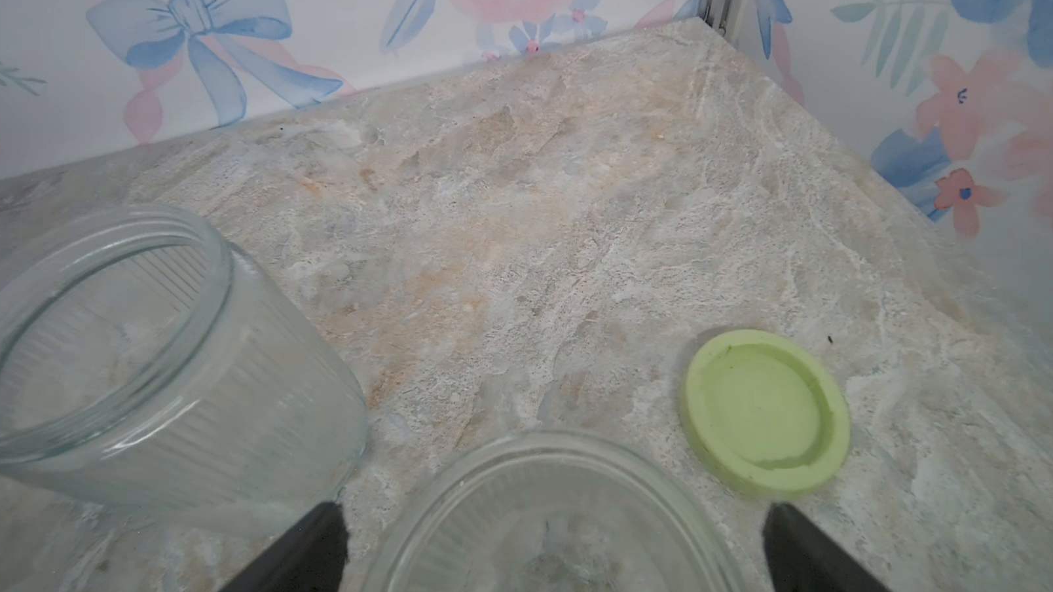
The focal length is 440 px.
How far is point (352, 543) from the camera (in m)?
0.208
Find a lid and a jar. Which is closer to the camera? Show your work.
Lid: pixel (765, 418), depth ≈ 22.8 cm
Jar: pixel (158, 391), depth ≈ 12.1 cm
Comparison: 12.1 < 22.8
Closer to the camera: jar
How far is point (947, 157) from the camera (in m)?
0.334
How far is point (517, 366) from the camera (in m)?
0.257
